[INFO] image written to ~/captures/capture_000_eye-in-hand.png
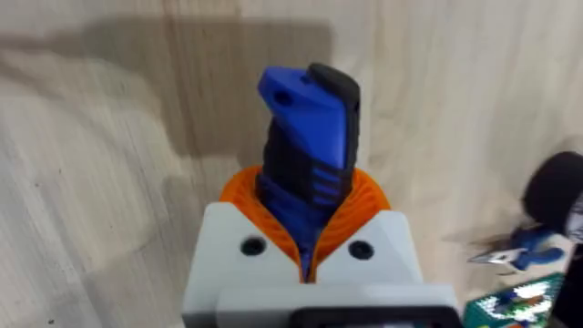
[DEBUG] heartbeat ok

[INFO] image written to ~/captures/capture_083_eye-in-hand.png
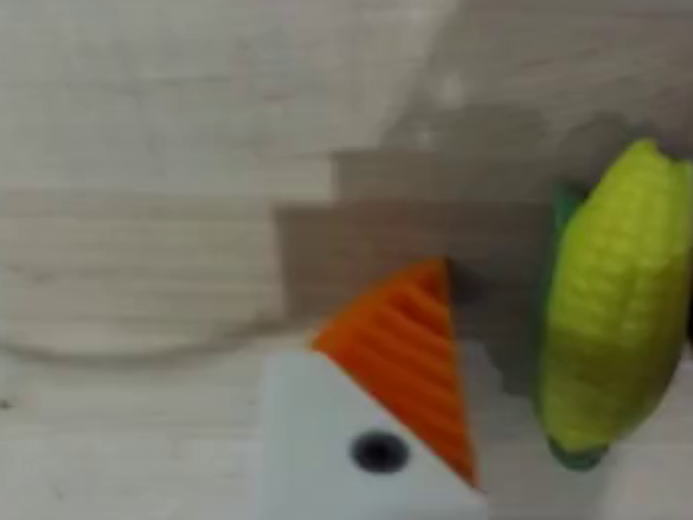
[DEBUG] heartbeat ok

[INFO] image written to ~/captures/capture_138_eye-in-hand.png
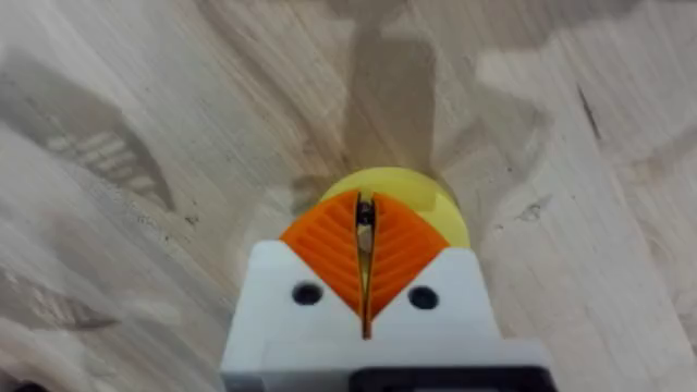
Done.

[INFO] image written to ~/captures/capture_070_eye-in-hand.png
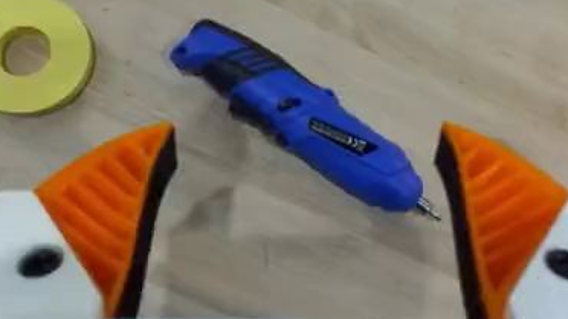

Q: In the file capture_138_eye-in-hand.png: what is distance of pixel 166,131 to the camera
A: Approximately 20.6 centimeters.
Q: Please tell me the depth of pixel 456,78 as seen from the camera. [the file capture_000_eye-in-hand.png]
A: Pixel 456,78 sits about 27.2 centimeters away.
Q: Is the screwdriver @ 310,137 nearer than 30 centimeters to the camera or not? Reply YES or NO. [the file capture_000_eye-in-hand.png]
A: YES
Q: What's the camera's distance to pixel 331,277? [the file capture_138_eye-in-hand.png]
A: Close to 11.7 centimeters.
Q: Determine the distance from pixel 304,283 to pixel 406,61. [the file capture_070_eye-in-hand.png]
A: Best guess: 19.2 centimeters.
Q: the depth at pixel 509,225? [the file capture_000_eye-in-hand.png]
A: About 37.2 centimeters from the camera.
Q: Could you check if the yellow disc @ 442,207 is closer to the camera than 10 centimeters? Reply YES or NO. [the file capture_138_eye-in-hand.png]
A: NO
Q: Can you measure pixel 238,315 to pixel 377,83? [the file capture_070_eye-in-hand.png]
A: Best guess: 20.5 centimeters.
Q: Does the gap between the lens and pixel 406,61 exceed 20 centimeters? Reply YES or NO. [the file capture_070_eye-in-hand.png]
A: YES
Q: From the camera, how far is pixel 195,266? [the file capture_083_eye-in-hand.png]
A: About 18.1 centimeters from the camera.
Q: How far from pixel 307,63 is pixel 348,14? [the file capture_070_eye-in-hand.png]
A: Somewhere around 5.5 centimeters.
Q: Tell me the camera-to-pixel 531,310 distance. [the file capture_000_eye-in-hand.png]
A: Estimated at 43.9 centimeters.
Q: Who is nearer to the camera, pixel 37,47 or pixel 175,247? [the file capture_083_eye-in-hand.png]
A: Pretty sure it's pixel 37,47.
